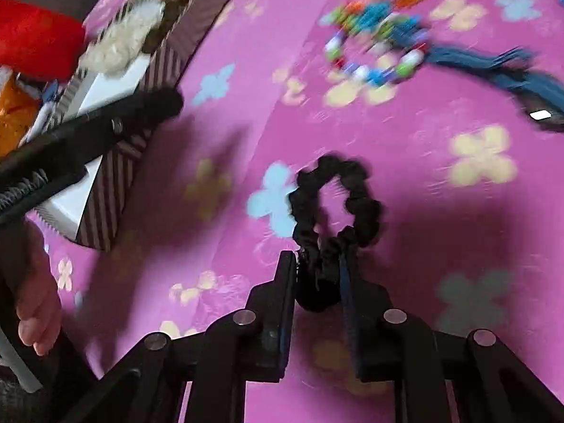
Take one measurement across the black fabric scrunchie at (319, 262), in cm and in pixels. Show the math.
Physical size ≈ 4.2 cm
Opposite edges: (292, 235), (379, 228)
Size in pixels = √((379 - 292)² + (235 - 228)²) = 87 px
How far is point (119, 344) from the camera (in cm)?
16.7
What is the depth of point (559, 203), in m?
0.112
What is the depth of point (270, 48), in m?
0.211
